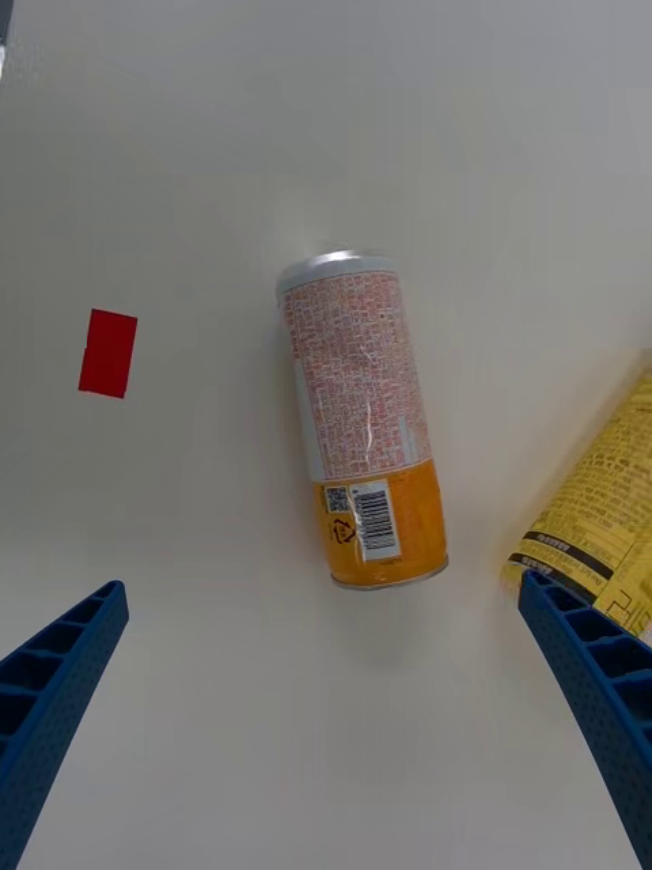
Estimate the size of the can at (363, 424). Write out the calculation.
Real size ≈ 13.1 cm
Edges: (330, 253), (394, 585)
Apparent size = √((394 − 330)² + (585 − 253)²) = 338 px
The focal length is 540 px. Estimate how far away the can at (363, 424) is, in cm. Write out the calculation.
Depth = focal length × real size ÷ apparent size = 540 × 13.1 ÷ 338 = 20.9 cm
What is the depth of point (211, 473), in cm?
24.0
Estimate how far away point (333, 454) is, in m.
0.210
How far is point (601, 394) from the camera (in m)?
0.296
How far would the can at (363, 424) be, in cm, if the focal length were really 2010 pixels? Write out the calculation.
Depth = focal length × real size ÷ apparent size = 2010 × 13.1 ÷ 338 = 77.9 cm
